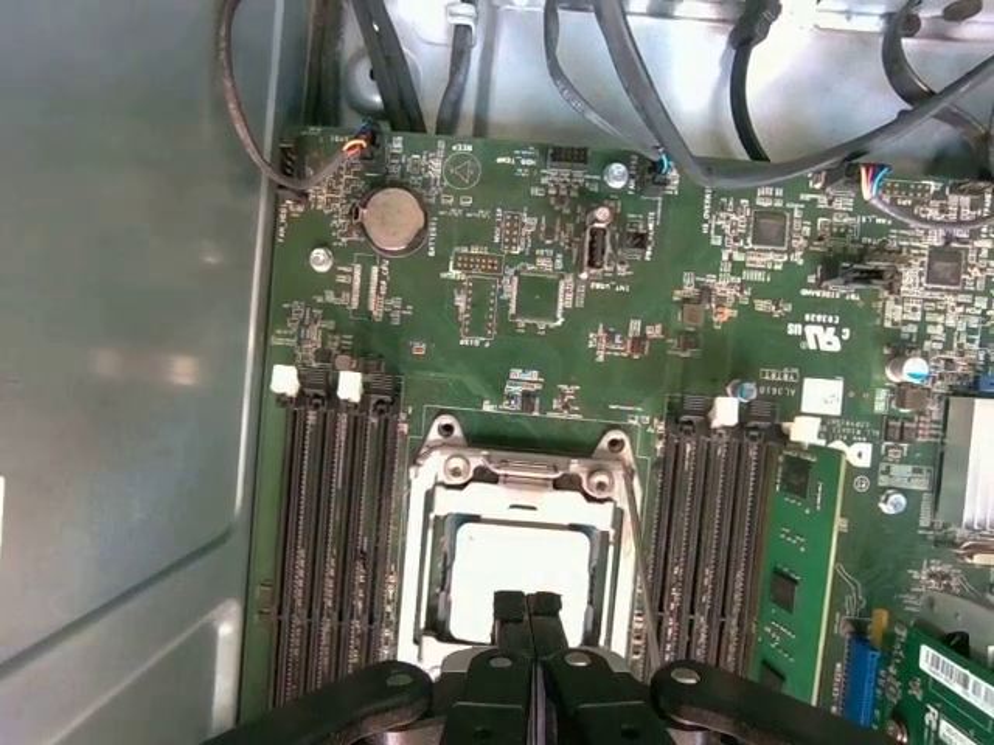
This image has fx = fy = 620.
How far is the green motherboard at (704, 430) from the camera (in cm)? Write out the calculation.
Real size ≈ 22.5 cm
Edge pixels: (261, 425), (943, 433)
Apparent size = sqrt((943 - 261)^2 + (433 - 425)^2) = 682 px
Depth = focal length * real size / apparent size = 620 * 22.5 / 682 = 20.5 cm
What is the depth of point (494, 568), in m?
0.196
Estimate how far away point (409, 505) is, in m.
0.204
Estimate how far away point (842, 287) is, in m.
0.200
